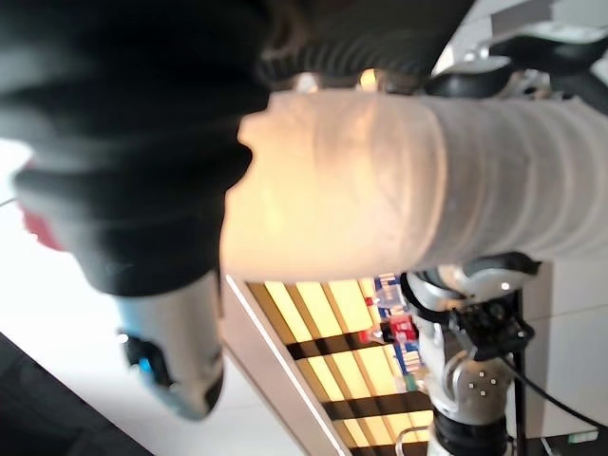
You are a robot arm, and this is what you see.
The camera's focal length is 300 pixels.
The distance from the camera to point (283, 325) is 43in.
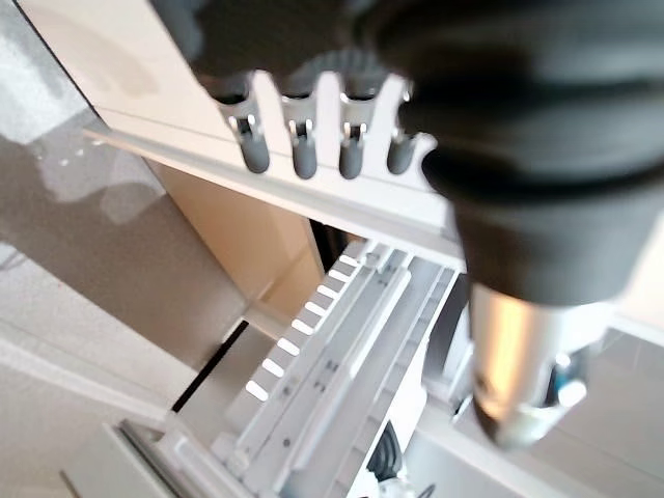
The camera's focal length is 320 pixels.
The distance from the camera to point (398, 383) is 13in.
